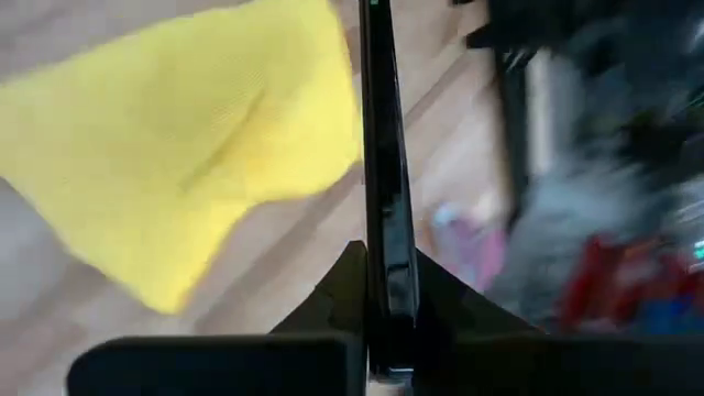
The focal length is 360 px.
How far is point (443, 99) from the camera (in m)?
0.412
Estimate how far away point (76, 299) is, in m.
0.193
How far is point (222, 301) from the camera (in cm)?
25.8
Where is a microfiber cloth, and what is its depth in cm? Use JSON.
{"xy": [189, 124], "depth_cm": 20.6}
